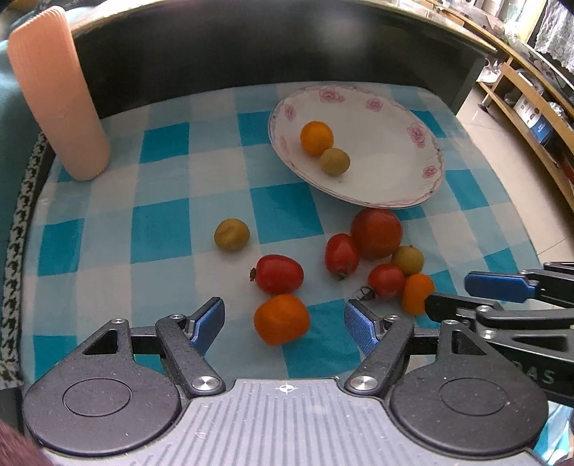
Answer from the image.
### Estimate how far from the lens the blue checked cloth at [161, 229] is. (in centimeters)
21.5

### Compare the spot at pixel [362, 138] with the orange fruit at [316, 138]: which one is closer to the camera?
orange fruit at [316, 138]

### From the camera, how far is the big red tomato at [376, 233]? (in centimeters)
20.0

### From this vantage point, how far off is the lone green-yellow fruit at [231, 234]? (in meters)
0.199

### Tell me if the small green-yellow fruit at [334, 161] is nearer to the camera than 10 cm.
No.

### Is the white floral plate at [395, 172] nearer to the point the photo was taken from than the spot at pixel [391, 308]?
No.

